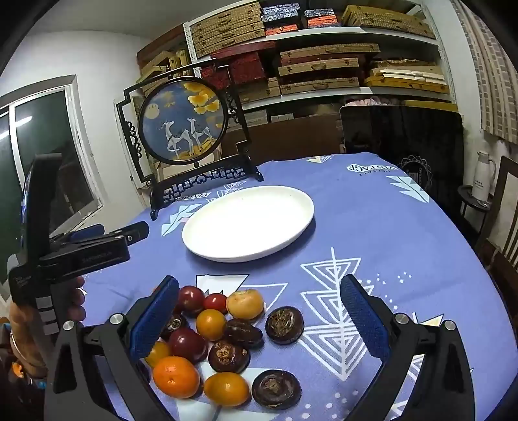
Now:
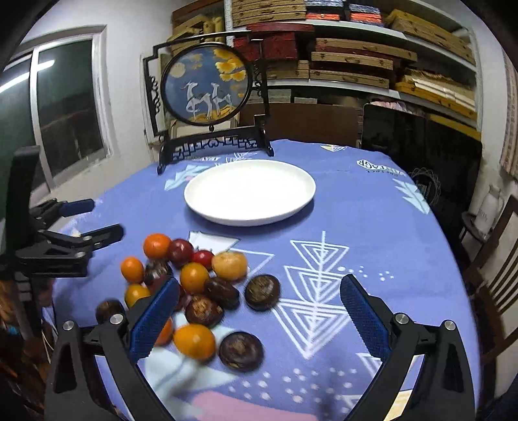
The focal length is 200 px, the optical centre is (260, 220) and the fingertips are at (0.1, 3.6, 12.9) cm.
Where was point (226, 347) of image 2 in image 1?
[259, 388]
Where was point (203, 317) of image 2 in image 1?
[229, 363]
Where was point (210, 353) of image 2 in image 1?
[245, 397]
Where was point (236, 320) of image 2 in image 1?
[264, 359]
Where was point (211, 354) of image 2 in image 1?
[246, 399]
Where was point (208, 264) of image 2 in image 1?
[223, 307]
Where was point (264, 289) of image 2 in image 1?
[285, 322]
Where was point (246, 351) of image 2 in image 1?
[281, 389]
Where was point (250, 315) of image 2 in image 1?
[276, 351]
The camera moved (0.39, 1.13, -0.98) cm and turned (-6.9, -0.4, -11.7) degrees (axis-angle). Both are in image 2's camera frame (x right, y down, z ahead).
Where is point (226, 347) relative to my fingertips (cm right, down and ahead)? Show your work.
Match in image 1: (259, 388)
Lens distortion: too large to triangulate
Estimated depth ≈ 14.4 cm
Right of the camera ≈ -2.9 cm
Down from the camera ≈ 10.8 cm
From the fingertips = (right, down, depth) - fingertips = (-2.9, 10.8, 14.4) - (0.1, 3.6, 12.9) = (-3.0, 7.2, 1.5) cm
If I closed now, would that point be between the fingertips? no
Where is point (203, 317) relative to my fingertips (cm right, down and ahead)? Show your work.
Match in image 1: (229, 363)
Lens distortion: too large to triangulate
Estimated depth ≈ 17.9 cm
Right of the camera ≈ -5.8 cm
Down from the camera ≈ 9.8 cm
From the fingertips = (right, down, depth) - fingertips = (-5.8, 9.8, 17.9) - (0.1, 3.6, 12.9) = (-5.9, 6.2, 5.0) cm
If I closed now, would that point be between the fingertips? no
